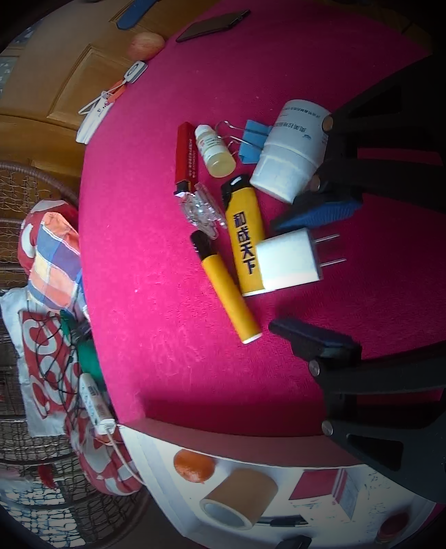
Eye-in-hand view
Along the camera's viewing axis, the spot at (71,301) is 17.2 in out.
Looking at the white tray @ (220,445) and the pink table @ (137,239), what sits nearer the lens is the white tray.
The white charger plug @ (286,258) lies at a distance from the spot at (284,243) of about 0.3 in.
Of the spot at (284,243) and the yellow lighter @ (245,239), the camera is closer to the spot at (284,243).
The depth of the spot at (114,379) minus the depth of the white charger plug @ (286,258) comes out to 6.2 in.
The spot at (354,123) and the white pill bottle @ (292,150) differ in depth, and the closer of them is the spot at (354,123).
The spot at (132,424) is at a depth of 6.9 in.
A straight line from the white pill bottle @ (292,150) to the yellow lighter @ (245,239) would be 2.3 in long.
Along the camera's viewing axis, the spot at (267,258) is 4.1 in out.
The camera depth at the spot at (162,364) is 7.4 in.
